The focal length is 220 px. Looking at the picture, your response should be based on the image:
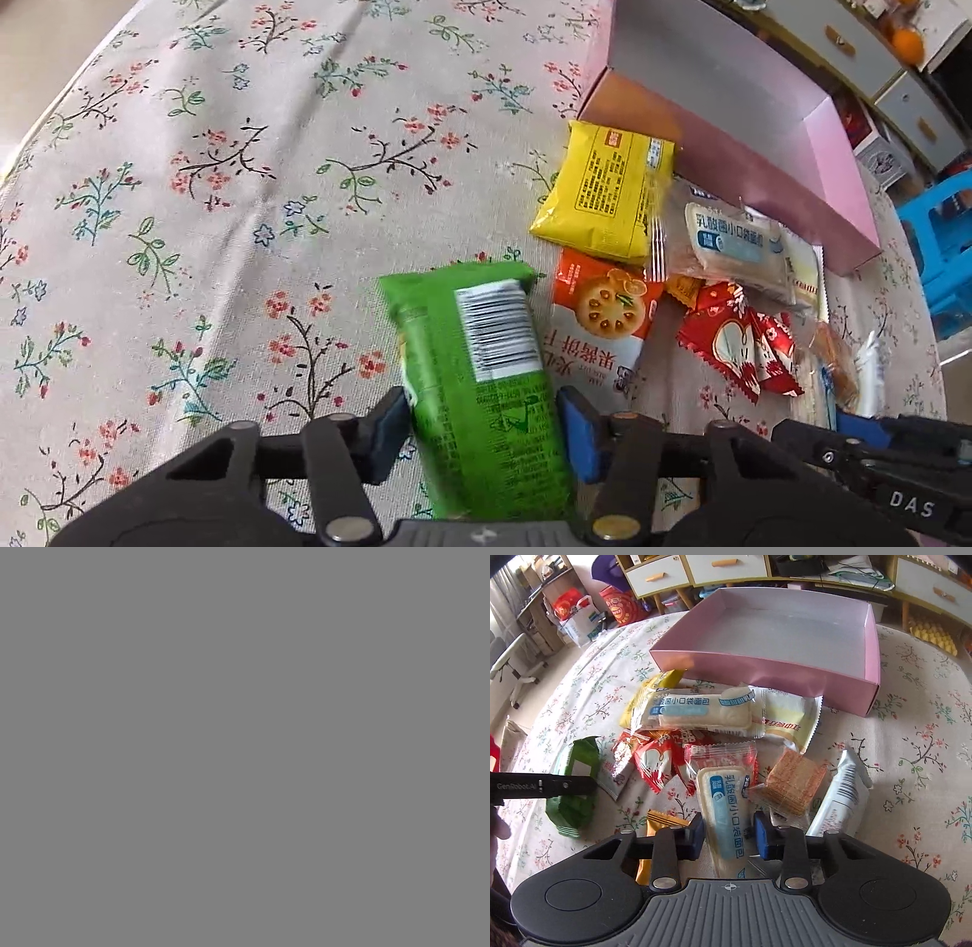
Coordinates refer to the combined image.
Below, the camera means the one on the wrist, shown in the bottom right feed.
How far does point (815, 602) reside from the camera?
26.0 centimetres

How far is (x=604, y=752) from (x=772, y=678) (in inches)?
8.10

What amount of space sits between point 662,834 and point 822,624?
1.125 feet

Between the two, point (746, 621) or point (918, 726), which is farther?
point (746, 621)

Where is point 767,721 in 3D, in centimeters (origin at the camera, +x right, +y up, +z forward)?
(3.1, 3.6, 19.4)

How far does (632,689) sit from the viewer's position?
0.918ft

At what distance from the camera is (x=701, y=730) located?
19.4 cm

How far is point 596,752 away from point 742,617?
0.976 ft

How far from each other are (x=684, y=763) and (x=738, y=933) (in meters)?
0.147

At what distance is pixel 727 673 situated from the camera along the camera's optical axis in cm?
22.5

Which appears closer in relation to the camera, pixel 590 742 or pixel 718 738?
pixel 718 738

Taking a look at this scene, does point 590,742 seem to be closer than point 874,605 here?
Yes

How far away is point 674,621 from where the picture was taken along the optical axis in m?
0.356

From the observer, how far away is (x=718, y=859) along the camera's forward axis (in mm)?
118

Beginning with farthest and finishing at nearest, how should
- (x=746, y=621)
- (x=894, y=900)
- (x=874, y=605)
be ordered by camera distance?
1. (x=874, y=605)
2. (x=746, y=621)
3. (x=894, y=900)

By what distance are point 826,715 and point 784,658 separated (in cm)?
9.8

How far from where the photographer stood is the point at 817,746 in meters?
0.187

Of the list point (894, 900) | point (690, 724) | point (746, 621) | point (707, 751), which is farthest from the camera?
point (746, 621)

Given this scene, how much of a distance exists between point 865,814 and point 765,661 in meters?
0.157

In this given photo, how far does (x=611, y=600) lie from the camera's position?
102.0 cm

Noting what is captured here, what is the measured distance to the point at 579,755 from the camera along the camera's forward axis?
0.658 feet

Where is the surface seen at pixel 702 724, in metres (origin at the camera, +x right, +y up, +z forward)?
(-0.025, 0.033, 0.191)

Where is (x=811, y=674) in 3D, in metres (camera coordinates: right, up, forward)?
(0.071, 0.078, 0.179)
